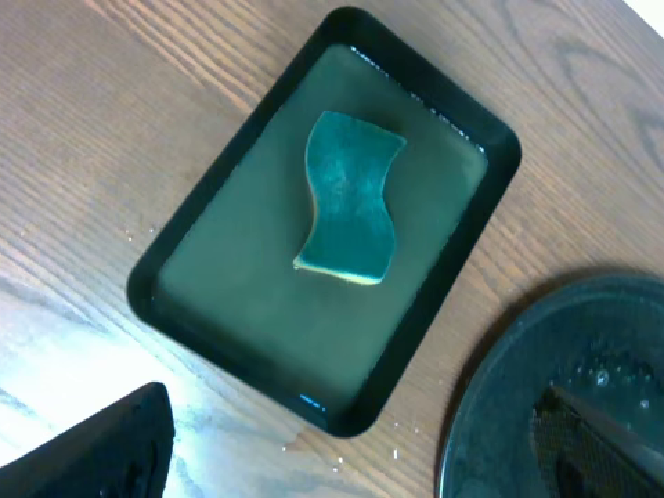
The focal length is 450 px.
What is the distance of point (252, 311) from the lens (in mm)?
328

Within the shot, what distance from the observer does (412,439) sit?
34.9 cm

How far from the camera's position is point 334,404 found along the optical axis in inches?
13.21

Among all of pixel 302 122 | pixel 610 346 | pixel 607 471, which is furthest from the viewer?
pixel 610 346

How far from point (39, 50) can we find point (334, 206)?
0.230 m

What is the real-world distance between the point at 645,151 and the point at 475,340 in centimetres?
26.7

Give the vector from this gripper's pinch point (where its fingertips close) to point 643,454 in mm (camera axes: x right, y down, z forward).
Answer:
(43, -3, -31)

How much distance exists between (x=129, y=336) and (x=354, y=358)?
16.0 cm

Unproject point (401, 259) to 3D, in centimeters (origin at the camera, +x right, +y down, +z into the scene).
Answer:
(5.6, 0.8, 35.8)

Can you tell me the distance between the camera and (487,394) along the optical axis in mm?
359

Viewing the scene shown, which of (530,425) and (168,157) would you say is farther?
(530,425)

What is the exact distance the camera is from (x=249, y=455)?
12.65 inches

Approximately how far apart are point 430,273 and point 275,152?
0.505 ft

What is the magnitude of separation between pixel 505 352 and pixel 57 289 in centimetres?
33.5

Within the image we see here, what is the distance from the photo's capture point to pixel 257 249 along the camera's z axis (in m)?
0.333

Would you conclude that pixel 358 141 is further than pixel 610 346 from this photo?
No

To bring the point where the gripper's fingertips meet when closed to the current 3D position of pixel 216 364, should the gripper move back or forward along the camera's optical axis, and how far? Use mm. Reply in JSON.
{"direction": "forward", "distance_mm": 207}

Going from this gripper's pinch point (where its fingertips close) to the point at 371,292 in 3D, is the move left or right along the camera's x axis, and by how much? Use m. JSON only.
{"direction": "right", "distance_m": 0.027}

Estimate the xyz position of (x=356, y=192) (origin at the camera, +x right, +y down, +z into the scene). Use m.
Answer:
(0.018, -0.040, 0.325)

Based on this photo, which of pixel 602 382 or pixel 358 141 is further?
pixel 602 382

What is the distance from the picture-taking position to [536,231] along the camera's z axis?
394 millimetres

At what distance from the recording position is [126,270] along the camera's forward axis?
0.315 m

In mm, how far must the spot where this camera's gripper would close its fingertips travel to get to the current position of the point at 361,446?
271

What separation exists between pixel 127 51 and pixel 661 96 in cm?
49.9

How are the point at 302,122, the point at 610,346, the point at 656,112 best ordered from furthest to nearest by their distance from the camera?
1. the point at 656,112
2. the point at 610,346
3. the point at 302,122

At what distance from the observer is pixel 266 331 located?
32.8 cm

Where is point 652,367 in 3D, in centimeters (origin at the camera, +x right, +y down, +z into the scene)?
(29.9, 11.0, 40.2)
